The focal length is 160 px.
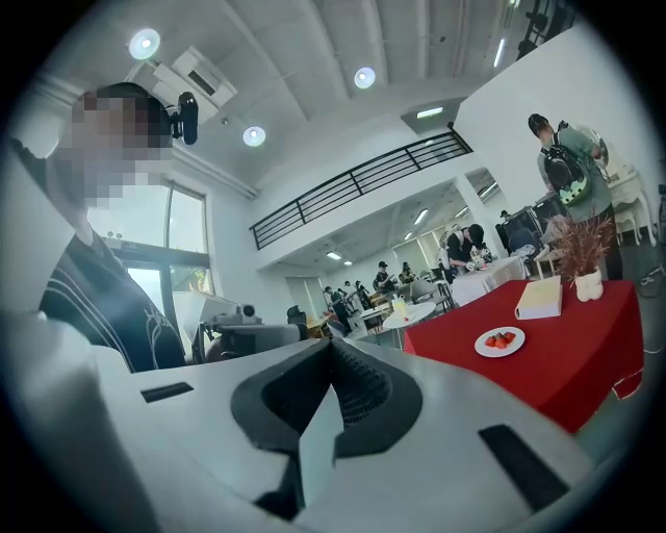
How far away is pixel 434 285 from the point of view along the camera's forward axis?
2.219 meters

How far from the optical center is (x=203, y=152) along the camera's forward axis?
3026 millimetres

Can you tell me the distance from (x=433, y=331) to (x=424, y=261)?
629.5 cm

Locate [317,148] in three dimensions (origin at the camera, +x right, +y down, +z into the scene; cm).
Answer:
(-42.5, -313.2, 372.8)

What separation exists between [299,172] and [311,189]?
78.2 centimetres

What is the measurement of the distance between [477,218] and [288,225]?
432.0 cm

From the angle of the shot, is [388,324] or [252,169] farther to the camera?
[252,169]

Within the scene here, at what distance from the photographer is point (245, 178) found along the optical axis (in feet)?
14.061

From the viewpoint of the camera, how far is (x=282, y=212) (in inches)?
154.70

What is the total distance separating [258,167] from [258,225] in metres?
1.941

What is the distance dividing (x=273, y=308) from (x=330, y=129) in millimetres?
5163

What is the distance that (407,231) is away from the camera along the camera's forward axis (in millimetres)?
5680

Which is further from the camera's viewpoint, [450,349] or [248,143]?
[248,143]

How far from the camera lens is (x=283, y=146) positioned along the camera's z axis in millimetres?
3947

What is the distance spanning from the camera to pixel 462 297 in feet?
5.116

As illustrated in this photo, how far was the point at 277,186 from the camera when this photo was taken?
4.043 metres

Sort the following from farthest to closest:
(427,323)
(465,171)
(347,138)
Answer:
1. (347,138)
2. (465,171)
3. (427,323)

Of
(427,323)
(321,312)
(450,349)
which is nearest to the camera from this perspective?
(450,349)

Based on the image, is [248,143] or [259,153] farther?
[259,153]

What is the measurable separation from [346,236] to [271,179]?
2780 mm

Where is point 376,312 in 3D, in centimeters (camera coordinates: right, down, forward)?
(83.6, 97.9, 293.6)

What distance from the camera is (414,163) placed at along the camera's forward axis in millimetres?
3035

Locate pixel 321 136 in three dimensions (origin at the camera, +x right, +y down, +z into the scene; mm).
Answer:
(-348, -3531, 3702)
